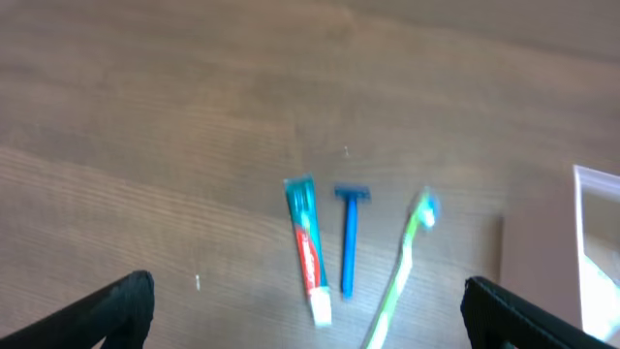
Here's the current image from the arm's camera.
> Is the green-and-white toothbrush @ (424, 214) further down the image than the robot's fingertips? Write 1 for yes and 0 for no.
0
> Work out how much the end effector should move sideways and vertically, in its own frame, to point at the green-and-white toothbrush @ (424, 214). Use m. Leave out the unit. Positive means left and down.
[-0.124, 0.117]
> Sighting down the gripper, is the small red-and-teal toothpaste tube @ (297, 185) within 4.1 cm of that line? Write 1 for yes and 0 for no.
0
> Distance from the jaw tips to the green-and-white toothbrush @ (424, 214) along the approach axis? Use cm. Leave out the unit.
21.8
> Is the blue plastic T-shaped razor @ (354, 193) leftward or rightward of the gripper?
right
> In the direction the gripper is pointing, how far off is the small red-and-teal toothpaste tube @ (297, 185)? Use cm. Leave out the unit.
23.6
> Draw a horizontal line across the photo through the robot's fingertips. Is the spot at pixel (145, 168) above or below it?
above
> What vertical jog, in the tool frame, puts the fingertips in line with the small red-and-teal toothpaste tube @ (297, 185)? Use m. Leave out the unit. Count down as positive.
0.091
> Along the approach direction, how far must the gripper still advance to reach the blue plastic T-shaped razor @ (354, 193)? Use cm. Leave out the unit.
23.6
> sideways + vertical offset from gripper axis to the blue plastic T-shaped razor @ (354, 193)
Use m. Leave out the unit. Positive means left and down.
[-0.048, 0.101]
